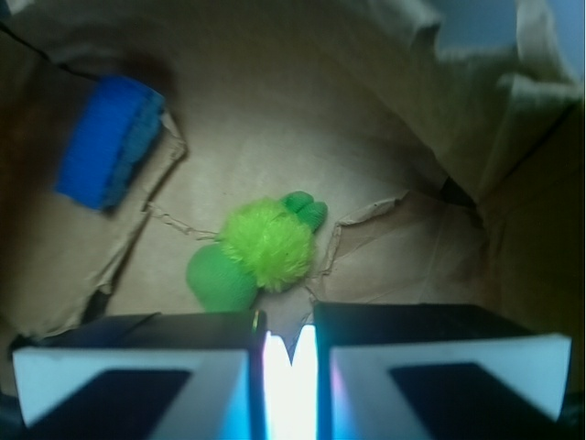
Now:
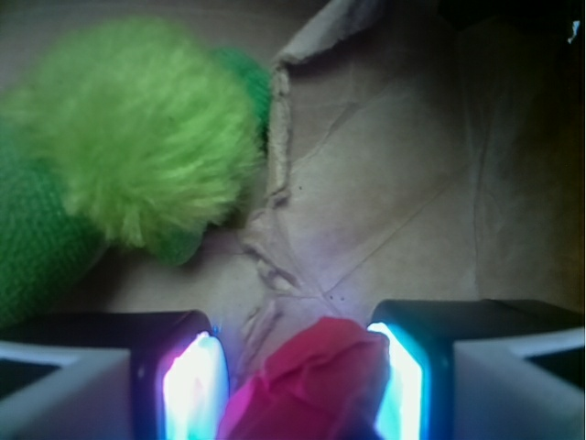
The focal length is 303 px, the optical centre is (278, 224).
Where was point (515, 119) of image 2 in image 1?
[455, 263]
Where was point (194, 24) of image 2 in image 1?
[309, 169]
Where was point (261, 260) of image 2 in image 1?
[312, 294]
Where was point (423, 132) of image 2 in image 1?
[405, 256]
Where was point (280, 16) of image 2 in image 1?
[353, 172]
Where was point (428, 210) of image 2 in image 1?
[394, 293]
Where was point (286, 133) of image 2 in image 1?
[336, 247]
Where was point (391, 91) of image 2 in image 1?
[395, 232]
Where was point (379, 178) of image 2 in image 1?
[374, 273]
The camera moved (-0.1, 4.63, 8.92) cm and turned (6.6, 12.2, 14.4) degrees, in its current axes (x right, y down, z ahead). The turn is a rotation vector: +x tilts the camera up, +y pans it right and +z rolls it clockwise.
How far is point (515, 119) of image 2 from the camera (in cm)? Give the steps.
Same point in image 1: (455, 263)
Lens distortion: too large to triangulate
Depth by eye ≈ 7.4 cm
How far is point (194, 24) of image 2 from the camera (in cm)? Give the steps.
Same point in image 1: (309, 169)
Lens distortion: too large to triangulate
Depth by eye ≈ 8.2 cm
